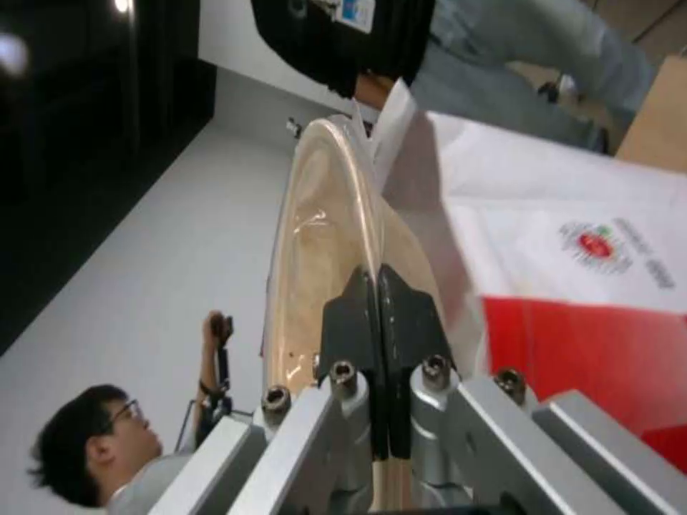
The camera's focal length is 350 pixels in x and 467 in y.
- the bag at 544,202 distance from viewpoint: 0.9 feet
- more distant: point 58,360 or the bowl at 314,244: point 58,360
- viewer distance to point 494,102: 3.3 feet
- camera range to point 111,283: 9.8 feet
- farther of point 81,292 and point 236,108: point 236,108
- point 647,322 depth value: 0.7 feet
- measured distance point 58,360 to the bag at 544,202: 10.5 feet
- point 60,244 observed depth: 9.5 feet
